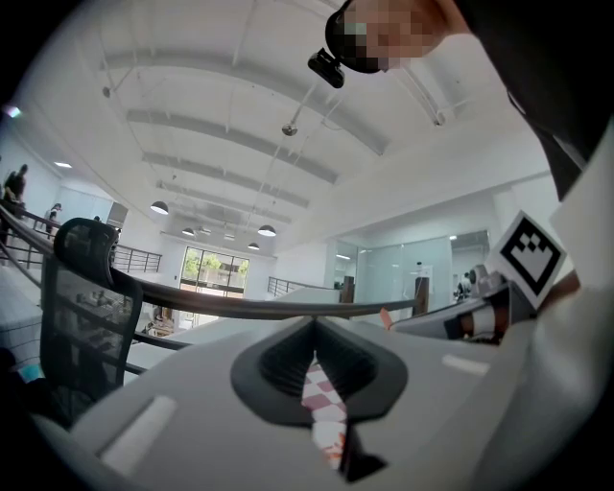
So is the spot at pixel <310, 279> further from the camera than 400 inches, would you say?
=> no
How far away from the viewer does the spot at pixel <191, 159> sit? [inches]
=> 116.0 inches
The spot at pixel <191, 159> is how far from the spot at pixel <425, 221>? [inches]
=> 224.8 inches
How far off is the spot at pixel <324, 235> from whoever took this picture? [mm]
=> 3647 millimetres
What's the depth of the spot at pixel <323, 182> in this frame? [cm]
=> 373.7 centimetres
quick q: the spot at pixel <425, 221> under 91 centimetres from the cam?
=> no
